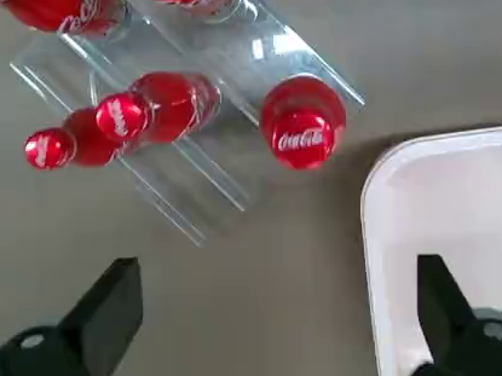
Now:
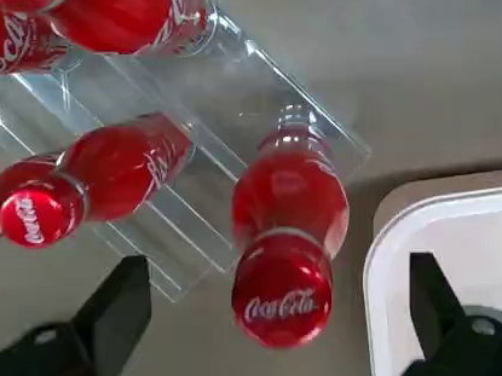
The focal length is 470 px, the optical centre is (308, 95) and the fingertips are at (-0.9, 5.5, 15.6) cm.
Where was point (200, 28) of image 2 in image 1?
out of view
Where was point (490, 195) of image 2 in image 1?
[470, 135]
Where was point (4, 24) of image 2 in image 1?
out of view
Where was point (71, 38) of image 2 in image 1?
out of view
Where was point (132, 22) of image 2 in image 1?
out of view
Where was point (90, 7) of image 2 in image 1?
out of view
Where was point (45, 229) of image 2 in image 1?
[129, 125]
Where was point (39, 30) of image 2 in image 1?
[103, 0]
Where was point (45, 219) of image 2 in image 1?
[129, 118]
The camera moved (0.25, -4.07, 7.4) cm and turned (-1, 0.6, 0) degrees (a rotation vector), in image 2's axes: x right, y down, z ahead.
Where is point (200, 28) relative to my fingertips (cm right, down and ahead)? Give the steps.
Same point in image 1: out of view, so can't triangulate
Estimated depth: about 26.9 cm
Right of the camera = (x - centre x) * depth / focal length = (200 - 308) * 26.9 / 470 = -6.2 cm
Down from the camera = (y - centre y) * depth / focal length = (28 - 95) * 26.9 / 470 = -3.8 cm
Offset = (right, down, depth) - fingertips = (-6.2, -3.8, 26.9) - (-0.9, 5.5, 15.6) = (-5.3, -9.3, 11.3) cm
Between the fingers? no
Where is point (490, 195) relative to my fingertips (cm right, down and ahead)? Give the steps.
Same point in image 1: (470, 135)
Lens distortion: small
With the camera's turn undone = (470, 135) rotated by (1, -0.6, 0) degrees = (464, 127)
Shift in y = 127 - 195 = -68 px
Pixels from centre = 127 - 95 = 32 px
Depth = (focal length * move down - pixels from centre * move ahead) / shift = (470 * (-4.07) - 32 * 7.4) / (-68) = (-1912.9 - 236.8) / (-68) = -2149.7 / (-68) = 31.6 cm
Right of the camera = (x - centre x) * depth / focal length = (490 - 308) * 31.6 / 470 = 12.2 cm
Down from the camera = (y - centre y) * depth / focal length = (195 - 95) * 31.6 / 470 = 6.7 cm
Offset = (right, down, depth) - fingertips = (12.2, 6.7, 31.6) - (-0.9, 5.5, 15.6) = (13.1, 1.2, 16.0) cm
Between the fingers? no
